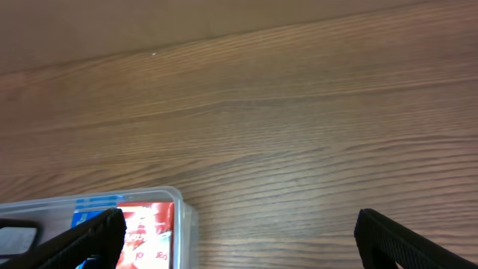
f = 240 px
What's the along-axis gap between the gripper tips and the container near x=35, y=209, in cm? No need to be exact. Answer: 17 centimetres
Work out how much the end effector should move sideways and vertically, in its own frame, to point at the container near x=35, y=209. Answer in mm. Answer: Left: 269 millimetres, down: 153 millimetres
